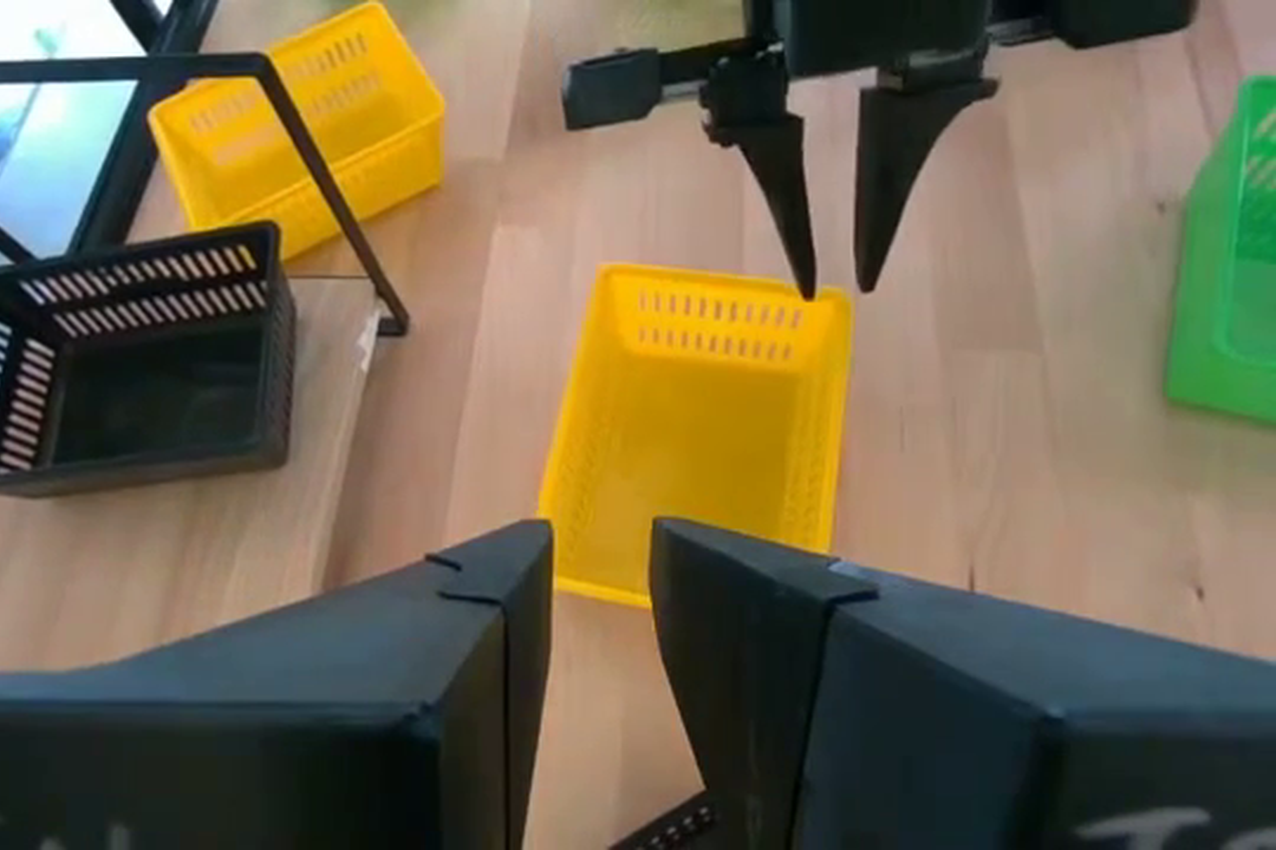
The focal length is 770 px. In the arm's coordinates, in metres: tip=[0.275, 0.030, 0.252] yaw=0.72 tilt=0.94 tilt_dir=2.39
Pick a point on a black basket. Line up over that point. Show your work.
Black basket: pixel (119, 367)
Going straight down, the gripper lands at: (639, 805)
Gap right in the image ~ -0.260 m
Gap up in the image ~ 0.210 m
Image right, in the arm's axes = (cos(yaw), sin(yaw)) = (cos(0.72), sin(0.72)) = (0.752, 0.659)
Image up, in the arm's axes = (-sin(yaw), cos(yaw)) = (-0.659, 0.752)
Move = gap right * image right + gap up * image up = -0.260 * (0.752, 0.659) + 0.210 * (-0.659, 0.752) = (-0.334, -0.013) m
Target = tip + move = (0.275, 0.030) + (-0.334, -0.013) = (-0.059, 0.017) m
Length of the move = sqrt((-0.334)**2 + (-0.013)**2) = 0.334 m
Lined up before the move (within 0.02 m)? 0.334 >= 0.02, so no
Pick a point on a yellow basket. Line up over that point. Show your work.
Yellow basket: pixel (700, 421)
Going straight down, the gripper lands at: (639, 805)
Gap right in the image ~ 0.046 m
Gap up in the image ~ 0.170 m
Image right, in the arm's axes = (cos(yaw), sin(yaw)) = (cos(0.72), sin(0.72)) = (0.752, 0.659)
Image up, in the arm's axes = (-sin(yaw), cos(yaw)) = (-0.659, 0.752)
Move = gap right * image right + gap up * image up = 0.046 * (0.752, 0.659) + 0.170 * (-0.659, 0.752) = (-0.077, 0.158) m
Target = tip + move = (0.275, 0.030) + (-0.077, 0.158) = (0.198, 0.188) m
Length of the move = sqrt((-0.077)**2 + 0.158**2) = 0.176 m
Lined up before the move (within 0.02 m)? 0.176 >= 0.02, so no
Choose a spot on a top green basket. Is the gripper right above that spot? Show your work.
Top green basket: pixel (1220, 364)
Going straight down, the gripper lands at: (639, 805)
Gap right in the image ~ 0.261 m
Gap up in the image ~ 0.155 m
Image right, in the arm's axes = (cos(yaw), sin(yaw)) = (cos(0.72), sin(0.72)) = (0.752, 0.659)
Image up, in the arm's axes = (-sin(yaw), cos(yaw)) = (-0.659, 0.752)
Move = gap right * image right + gap up * image up = 0.261 * (0.752, 0.659) + 0.155 * (-0.659, 0.752) = (0.094, 0.289) m
Target = tip + move = (0.275, 0.030) + (0.094, 0.289) = (0.369, 0.319) m
Length of the move = sqrt(0.094**2 + 0.289**2) = 0.304 m
Lined up (within 0.02 m)? 0.304 >= 0.02, so no
